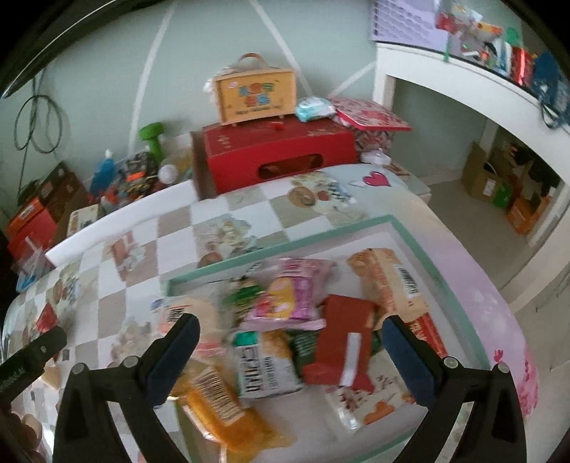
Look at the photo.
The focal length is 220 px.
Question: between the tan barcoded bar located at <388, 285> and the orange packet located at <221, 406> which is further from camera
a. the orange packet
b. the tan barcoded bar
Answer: b

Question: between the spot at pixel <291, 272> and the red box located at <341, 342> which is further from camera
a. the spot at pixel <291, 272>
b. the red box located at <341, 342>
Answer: a

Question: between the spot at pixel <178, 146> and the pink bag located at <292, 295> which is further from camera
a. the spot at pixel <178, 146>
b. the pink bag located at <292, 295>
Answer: a

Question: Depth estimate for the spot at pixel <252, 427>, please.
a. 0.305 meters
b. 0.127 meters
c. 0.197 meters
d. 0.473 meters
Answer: b

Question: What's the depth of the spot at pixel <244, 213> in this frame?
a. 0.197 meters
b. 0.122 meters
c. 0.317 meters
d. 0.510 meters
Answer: c

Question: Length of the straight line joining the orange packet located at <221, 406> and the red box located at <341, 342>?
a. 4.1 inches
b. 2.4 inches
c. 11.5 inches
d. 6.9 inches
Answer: a

